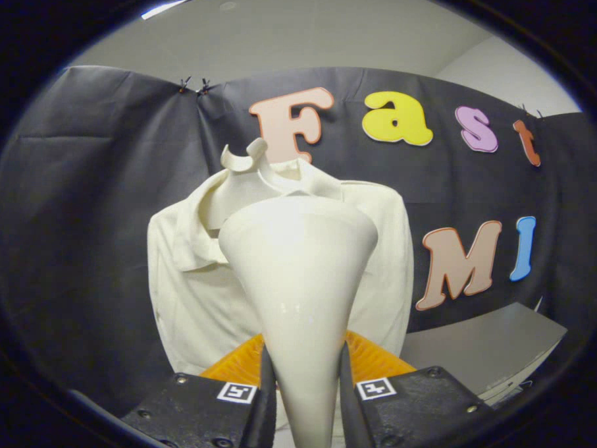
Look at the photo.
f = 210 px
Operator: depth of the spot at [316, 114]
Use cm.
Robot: 59.1
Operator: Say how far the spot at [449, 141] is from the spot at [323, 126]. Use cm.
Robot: 43.2
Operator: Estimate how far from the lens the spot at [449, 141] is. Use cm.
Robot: 52.1
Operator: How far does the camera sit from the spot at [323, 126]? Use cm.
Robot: 58.9
